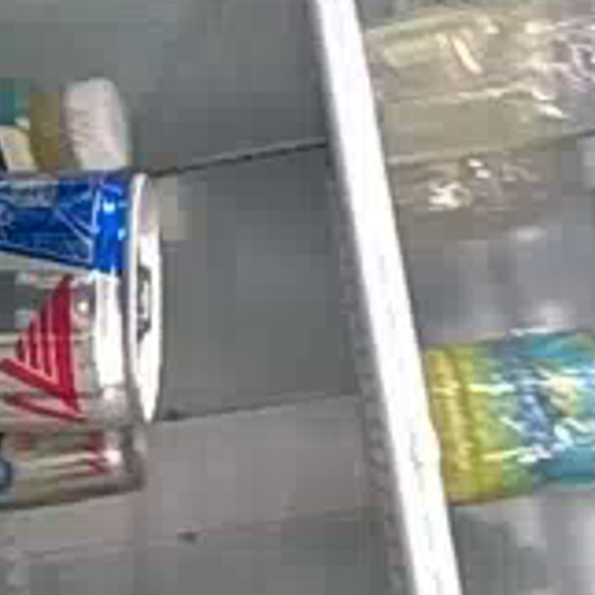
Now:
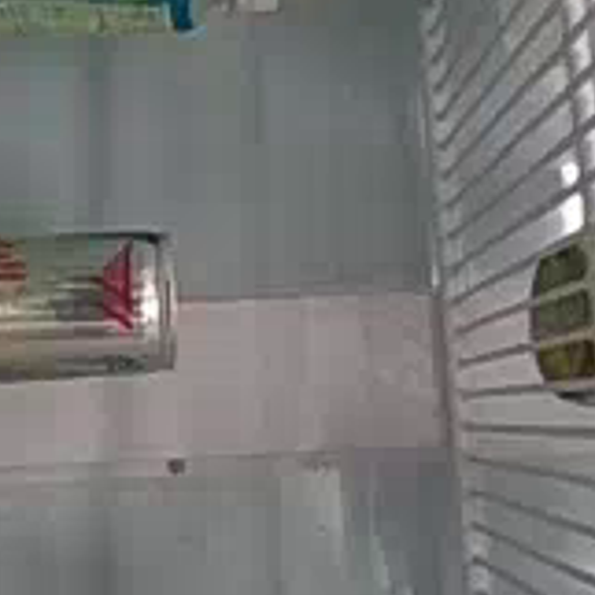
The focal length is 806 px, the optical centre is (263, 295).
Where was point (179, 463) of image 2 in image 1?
[191, 536]
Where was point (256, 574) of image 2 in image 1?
out of view
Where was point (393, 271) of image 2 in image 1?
[331, 377]
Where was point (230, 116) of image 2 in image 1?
[201, 276]
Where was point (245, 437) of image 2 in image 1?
[232, 513]
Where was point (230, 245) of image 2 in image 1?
[210, 372]
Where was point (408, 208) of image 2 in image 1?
[337, 329]
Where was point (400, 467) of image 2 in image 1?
[350, 524]
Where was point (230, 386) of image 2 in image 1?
[217, 476]
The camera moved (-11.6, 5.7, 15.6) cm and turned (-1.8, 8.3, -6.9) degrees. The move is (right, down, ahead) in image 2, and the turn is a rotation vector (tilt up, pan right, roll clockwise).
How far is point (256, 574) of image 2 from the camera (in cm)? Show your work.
Match in image 1: out of view, so can't triangulate
Estimated depth ≈ 42.8 cm
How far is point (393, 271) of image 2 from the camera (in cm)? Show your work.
Match in image 1: (331, 377)
Lens distortion: small
Corrected for the turn = (331, 377) rotated by (1.8, -8.3, 6.9) degrees = (205, 352)
Parallax in x = 205 - 393 = -188 px
Pixels from centre = 205 - 263 = -58 px
Depth = (focal length · move right - pixels from centre · move ahead) / parallax = (806 · (-11.6) - (-58) · 15.6) / (-188) = (-9349.6 - (-904.8)) / (-188) = -8444.8 / (-188) = 44.9 cm
